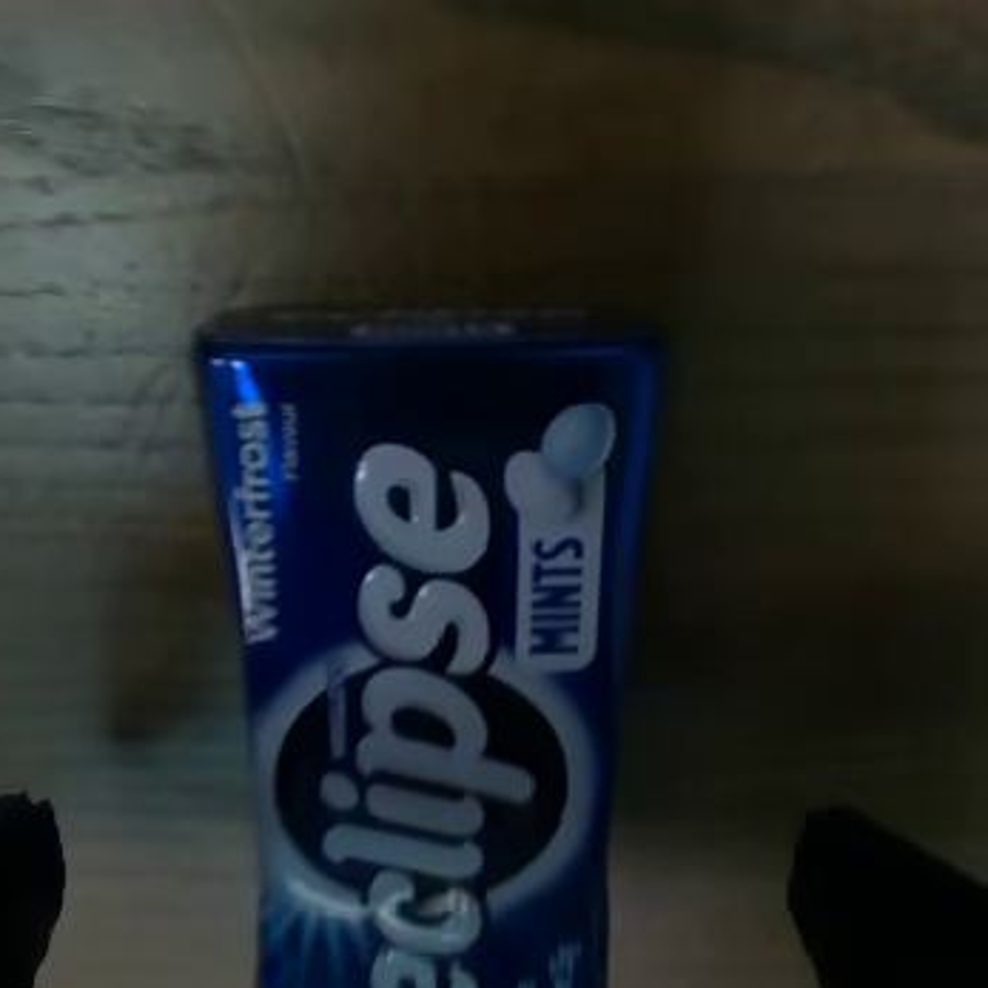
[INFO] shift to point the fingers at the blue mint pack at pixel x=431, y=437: 0.1 cm to the left / 4.4 cm up.
